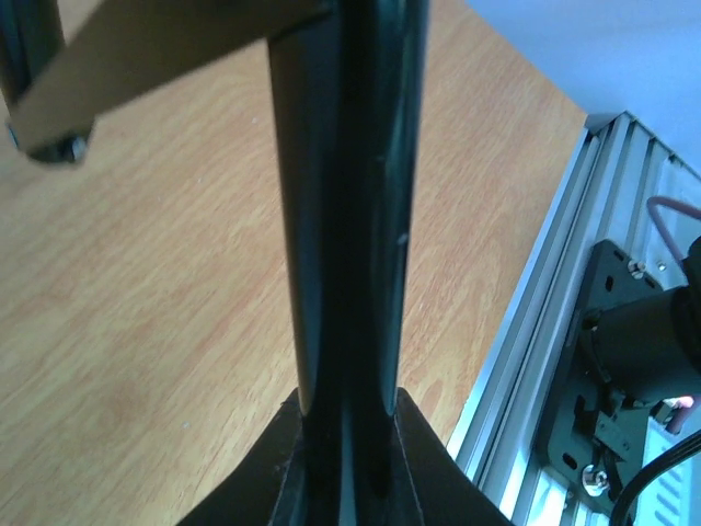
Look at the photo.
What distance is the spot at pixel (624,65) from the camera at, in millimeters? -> 444
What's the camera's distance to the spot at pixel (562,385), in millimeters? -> 267
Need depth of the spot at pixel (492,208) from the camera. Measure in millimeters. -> 322
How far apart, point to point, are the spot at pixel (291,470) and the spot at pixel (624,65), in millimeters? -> 536
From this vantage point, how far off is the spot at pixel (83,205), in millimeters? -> 203
